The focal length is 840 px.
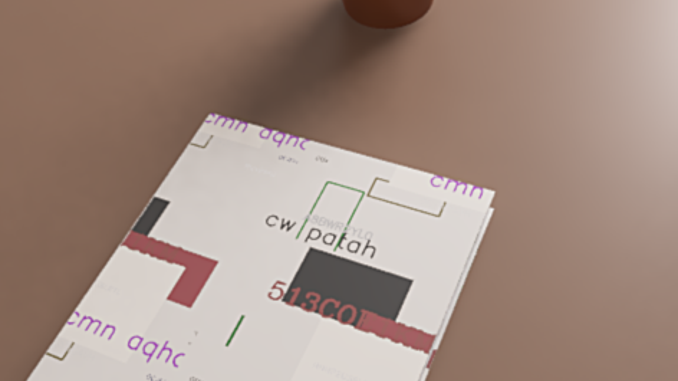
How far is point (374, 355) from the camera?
1.214 ft

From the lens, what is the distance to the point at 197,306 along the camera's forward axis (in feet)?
1.292

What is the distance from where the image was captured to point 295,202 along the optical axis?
426 mm

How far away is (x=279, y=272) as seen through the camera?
0.401 meters

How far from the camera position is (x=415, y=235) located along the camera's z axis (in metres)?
0.406

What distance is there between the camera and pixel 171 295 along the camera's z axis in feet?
1.310

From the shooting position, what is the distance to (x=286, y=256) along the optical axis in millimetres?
406

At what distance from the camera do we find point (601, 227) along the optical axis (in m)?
0.417
